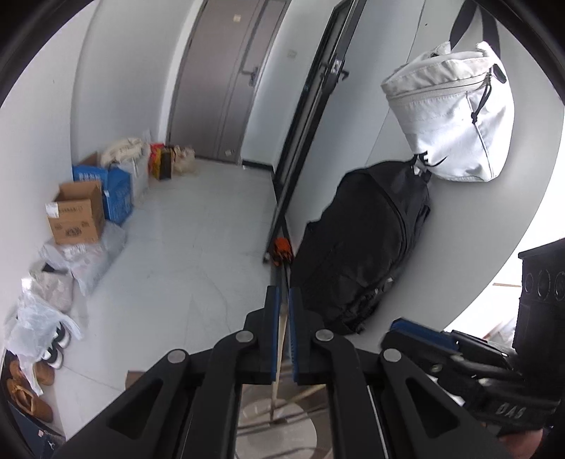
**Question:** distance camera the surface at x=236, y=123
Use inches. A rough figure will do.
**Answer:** 77

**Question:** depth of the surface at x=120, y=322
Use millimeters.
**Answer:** 614

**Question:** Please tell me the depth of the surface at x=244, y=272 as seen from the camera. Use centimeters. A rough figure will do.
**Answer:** 105

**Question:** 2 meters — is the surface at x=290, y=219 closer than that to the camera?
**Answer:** Yes.

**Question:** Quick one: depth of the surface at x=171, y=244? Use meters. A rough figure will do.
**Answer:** 1.03

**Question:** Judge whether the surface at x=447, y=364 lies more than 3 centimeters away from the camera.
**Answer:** Yes.

